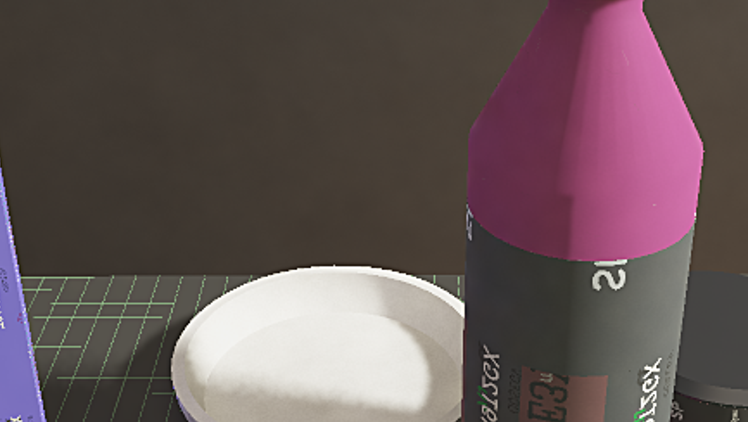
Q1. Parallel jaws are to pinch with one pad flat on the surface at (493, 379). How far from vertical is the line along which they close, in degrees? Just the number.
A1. 90

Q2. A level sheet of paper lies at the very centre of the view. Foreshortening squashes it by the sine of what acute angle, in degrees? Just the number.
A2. 30

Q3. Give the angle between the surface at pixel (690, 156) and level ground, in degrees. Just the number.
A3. 63

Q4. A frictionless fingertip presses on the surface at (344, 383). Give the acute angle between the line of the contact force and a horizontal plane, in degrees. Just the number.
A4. 90

